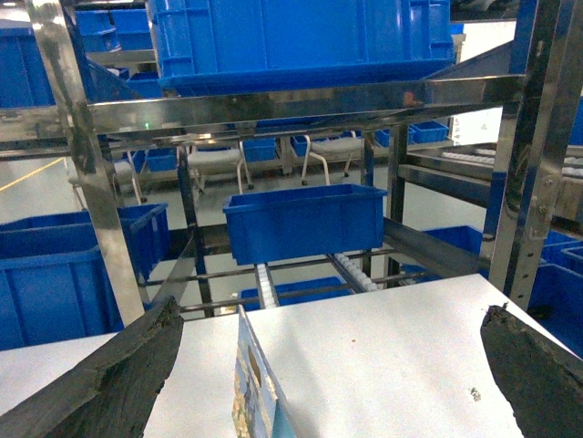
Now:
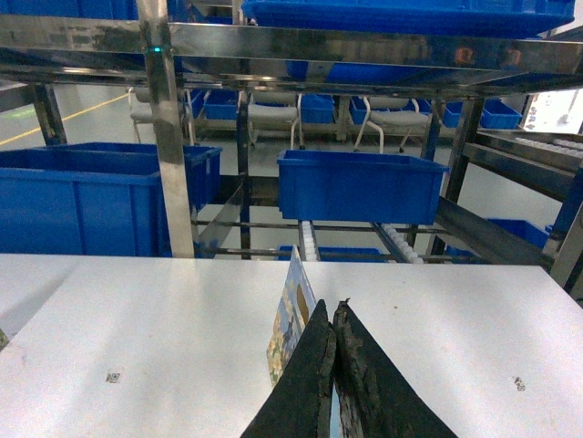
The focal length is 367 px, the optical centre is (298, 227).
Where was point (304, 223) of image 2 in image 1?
[259, 266]
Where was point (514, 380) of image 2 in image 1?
[470, 392]
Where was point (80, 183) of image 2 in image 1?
[13, 271]
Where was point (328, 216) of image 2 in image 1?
[282, 256]
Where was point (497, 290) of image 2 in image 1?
[445, 305]
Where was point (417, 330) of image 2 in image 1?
[377, 360]
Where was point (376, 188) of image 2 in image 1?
[323, 221]
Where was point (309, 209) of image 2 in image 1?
[262, 252]
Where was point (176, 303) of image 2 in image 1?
hidden
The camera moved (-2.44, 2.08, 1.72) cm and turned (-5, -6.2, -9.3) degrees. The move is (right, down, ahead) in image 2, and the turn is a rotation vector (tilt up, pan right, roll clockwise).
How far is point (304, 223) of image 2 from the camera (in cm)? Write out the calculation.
Same point in image 1: (259, 266)
Lens distortion: small
Without the rotation = (259, 266) rotated by (5, 6.2, 9.3) degrees = (296, 230)
Shift in x = 296 - 304 = -8 px, too small to triangulate
Depth ~ 102.6 cm
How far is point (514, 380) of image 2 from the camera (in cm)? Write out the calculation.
Same point in image 1: (470, 392)
Lens distortion: small
Without the rotation = (470, 392) rotated by (5, 6.2, 9.3) degrees = (486, 391)
Shift in x = 486 - 514 = -28 px
Pixels from centre = 486 - 298 = 188 px
Depth = (focal length * move right - pixels from centre * move ahead) / shift = (367 * (-2.44) - 188 * 1.72) / (-28) = (-895.48 - 323.36) / (-28) = -1218.84 / (-28) = 43.5 cm
